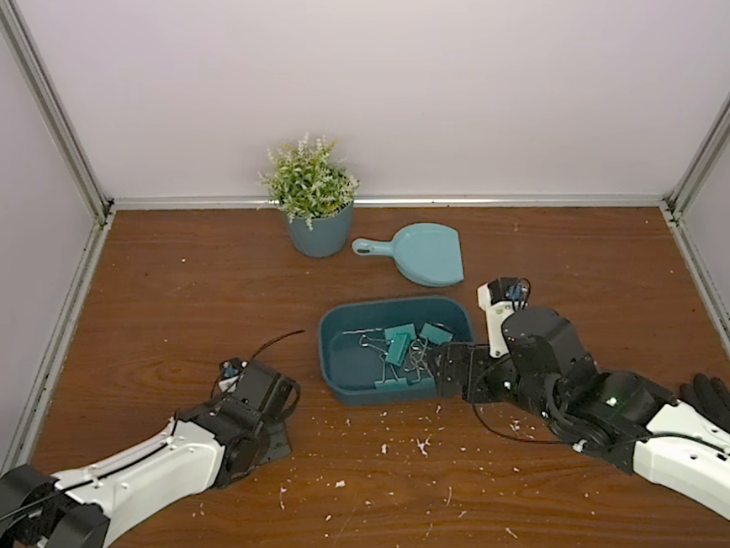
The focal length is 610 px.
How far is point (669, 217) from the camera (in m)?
1.241
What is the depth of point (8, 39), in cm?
95.6
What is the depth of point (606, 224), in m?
1.205
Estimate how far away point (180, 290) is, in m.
1.108
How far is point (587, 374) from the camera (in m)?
0.599
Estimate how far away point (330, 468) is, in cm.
89.3
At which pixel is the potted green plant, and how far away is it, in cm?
(307, 179), 102.9 cm
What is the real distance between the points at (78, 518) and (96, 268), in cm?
79.5
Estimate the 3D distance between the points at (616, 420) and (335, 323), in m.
0.516
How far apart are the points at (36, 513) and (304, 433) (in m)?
0.482
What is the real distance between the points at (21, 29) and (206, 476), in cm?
76.9
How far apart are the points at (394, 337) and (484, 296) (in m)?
0.305
